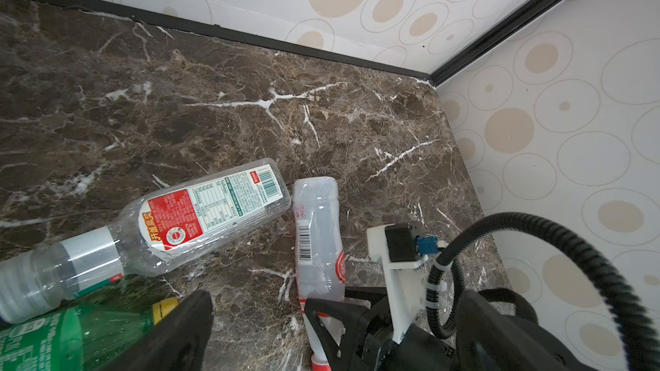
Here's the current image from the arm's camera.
### whats the distance gripper tips -> the green Sprite bottle at (x=55, y=349)
approximately 18.2 centimeters

